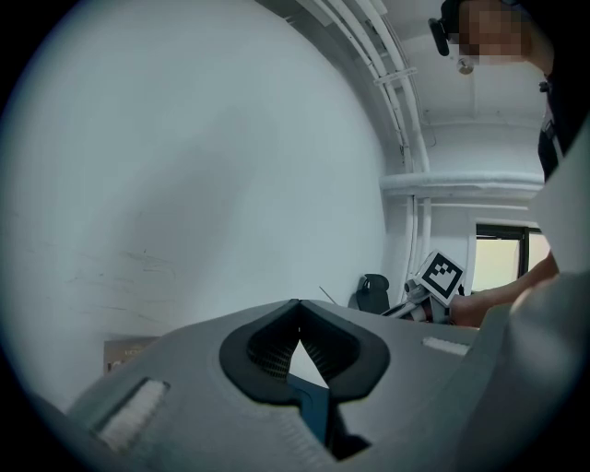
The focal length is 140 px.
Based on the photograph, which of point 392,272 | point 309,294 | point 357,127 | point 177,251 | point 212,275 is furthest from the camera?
point 392,272

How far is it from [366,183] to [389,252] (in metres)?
1.089

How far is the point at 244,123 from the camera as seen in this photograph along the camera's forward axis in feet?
1.201

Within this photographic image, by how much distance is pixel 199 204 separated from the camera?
31.2 centimetres

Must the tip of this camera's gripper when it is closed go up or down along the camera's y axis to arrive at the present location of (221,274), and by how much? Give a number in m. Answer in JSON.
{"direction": "down", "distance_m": 0.062}

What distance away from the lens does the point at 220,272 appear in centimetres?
36.0

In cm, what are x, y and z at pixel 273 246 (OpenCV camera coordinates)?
(-8.1, 4.4, 48.1)

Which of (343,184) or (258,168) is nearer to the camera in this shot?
(258,168)

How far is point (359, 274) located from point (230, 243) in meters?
1.032

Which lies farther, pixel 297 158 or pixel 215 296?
pixel 297 158

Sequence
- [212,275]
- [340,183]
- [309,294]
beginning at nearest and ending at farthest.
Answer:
[212,275]
[309,294]
[340,183]

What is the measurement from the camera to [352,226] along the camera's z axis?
0.915m

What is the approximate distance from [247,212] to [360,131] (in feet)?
4.214

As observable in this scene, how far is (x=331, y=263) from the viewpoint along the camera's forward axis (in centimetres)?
75.0

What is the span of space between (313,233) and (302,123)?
1.684ft

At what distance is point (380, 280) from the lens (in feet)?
3.687

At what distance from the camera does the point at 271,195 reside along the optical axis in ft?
1.517

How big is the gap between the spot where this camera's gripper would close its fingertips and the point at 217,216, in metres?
0.342

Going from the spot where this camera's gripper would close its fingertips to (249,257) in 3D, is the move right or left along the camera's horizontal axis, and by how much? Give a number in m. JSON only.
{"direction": "left", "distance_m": 0.156}

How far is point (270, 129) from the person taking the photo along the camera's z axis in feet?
1.420

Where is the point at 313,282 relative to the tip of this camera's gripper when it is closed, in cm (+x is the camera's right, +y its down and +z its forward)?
(7.7, 18.3, 54.3)

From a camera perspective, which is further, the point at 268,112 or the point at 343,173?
the point at 343,173

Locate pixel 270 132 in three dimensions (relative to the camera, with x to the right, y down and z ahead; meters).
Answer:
(-0.094, -0.371, 0.435)

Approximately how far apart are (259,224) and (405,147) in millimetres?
2157

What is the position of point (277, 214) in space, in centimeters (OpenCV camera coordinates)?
(-6.8, -7.0, 48.3)

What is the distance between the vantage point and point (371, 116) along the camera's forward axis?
51.91 inches

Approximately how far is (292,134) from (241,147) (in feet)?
0.830
